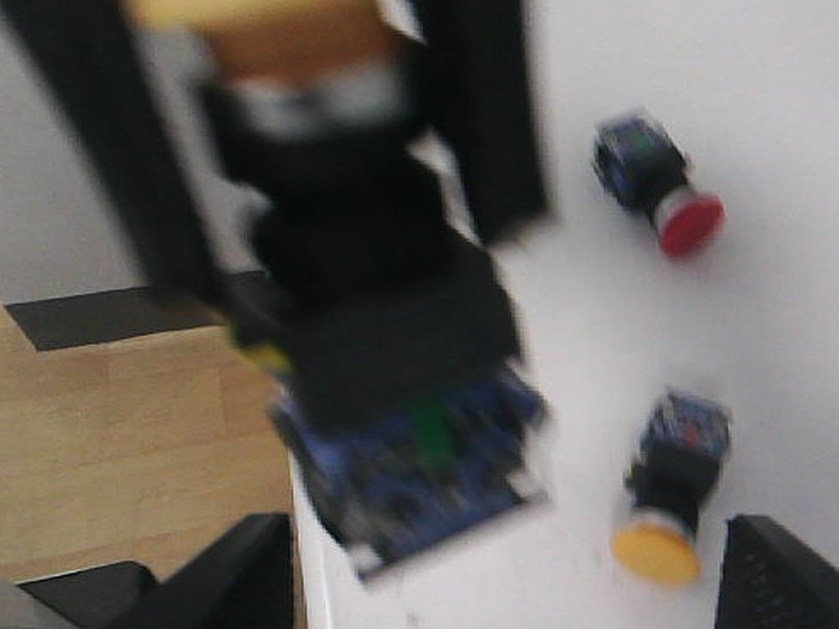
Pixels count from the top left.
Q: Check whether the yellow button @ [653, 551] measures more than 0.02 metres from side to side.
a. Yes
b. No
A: a
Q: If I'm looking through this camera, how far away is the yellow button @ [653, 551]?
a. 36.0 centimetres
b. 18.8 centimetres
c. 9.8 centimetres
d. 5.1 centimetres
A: a
